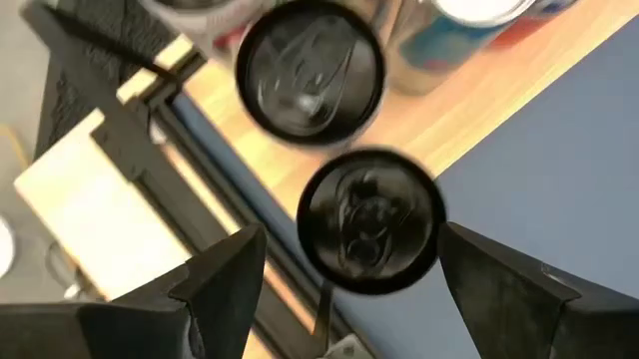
How far off is the point at (420, 292) from whoever took this picture? Use a full sentence.
Answer:
The distance between the lens and the point at (420, 292) is 12.1in.
How far off is the point at (402, 109) from whoever took this picture? Use a full sentence.
Answer:
The distance between the lens and the point at (402, 109) is 10.5in.
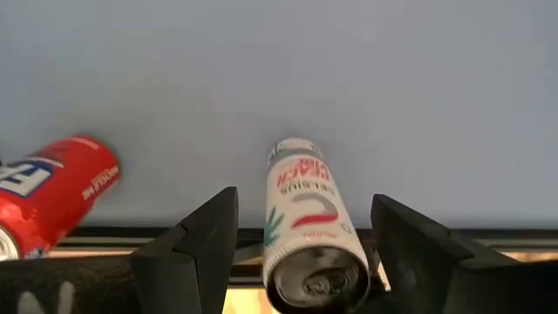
How far off is the point at (241, 212) from whoever took this picture? Use a full sentence.
Answer:
The distance between the lens and the point at (241, 212) is 11.2in.
How far off is the point at (322, 167) from whoever took this picture? Use a full sentence.
Answer:
The distance between the lens and the point at (322, 167) is 8.4in.
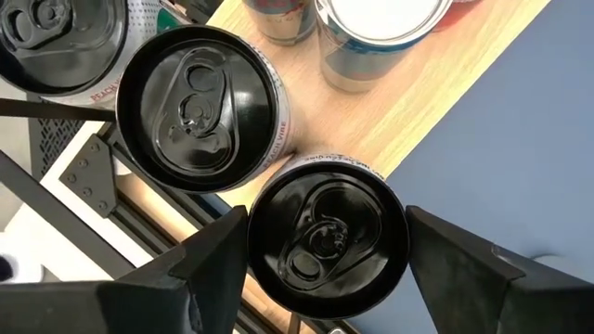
How far off is the point at (73, 236) from whoever took this picture? Use a full sentence.
Answer:
The distance between the lens and the point at (73, 236) is 5.2in.
How far off is the point at (80, 28) from whoever took this picture? Use a full sentence.
Answer:
The distance between the lens and the point at (80, 28) is 3.9in.
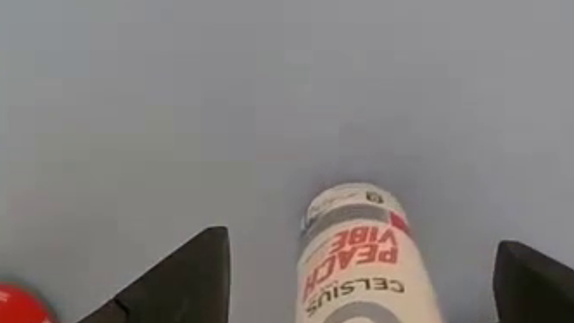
How far off is the point at (521, 57) from whoever took this picture? Use a full sentence.
Answer:
The distance between the lens and the point at (521, 57) is 9.8in.
How far off is the point at (427, 101) from whoever took this picture? Use a full sentence.
Answer:
The distance between the lens and the point at (427, 101) is 10.1in.
